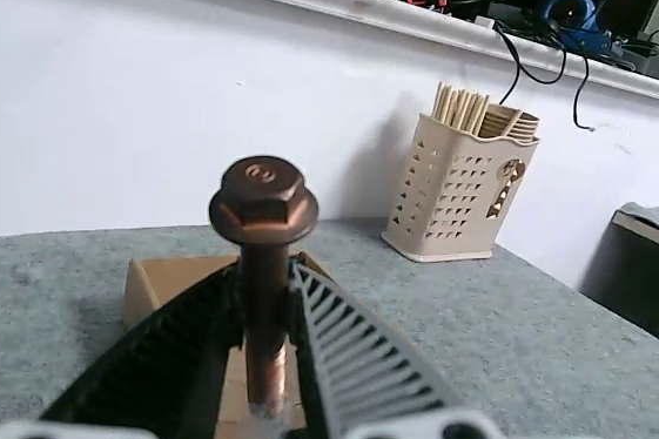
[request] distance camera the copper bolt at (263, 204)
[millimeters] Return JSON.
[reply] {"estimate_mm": 96}
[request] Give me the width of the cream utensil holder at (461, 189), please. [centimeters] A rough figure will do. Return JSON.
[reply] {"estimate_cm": 14}
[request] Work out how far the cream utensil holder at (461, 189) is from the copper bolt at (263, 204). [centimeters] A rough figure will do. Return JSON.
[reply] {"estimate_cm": 57}
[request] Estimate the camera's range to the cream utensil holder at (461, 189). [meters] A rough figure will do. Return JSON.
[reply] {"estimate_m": 0.62}
